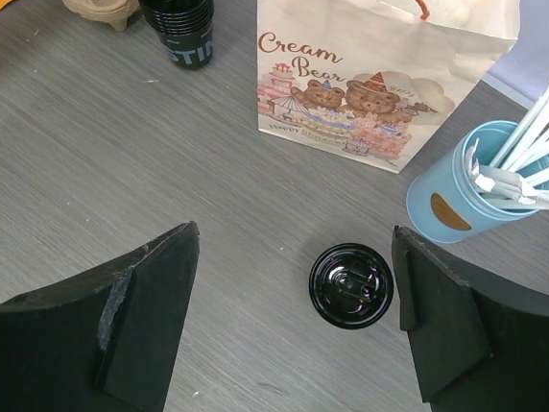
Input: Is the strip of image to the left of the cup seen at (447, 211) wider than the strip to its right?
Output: Yes
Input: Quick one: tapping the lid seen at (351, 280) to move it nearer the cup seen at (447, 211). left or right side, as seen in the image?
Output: Left
